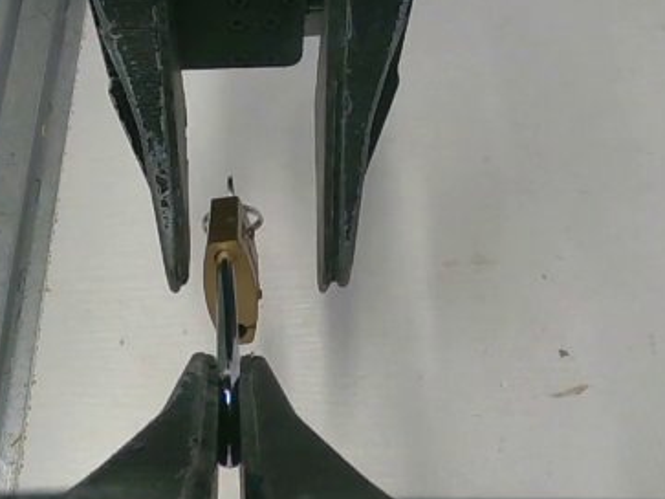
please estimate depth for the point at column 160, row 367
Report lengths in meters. 0.308 meters
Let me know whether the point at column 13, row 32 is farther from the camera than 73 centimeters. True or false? false
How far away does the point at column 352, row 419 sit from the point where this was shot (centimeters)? 29.9 centimeters
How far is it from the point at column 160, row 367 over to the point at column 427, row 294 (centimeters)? 12.3 centimeters
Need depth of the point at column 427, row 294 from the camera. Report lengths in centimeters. 32.3 centimeters
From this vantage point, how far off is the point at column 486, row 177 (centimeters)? 35.0 centimeters
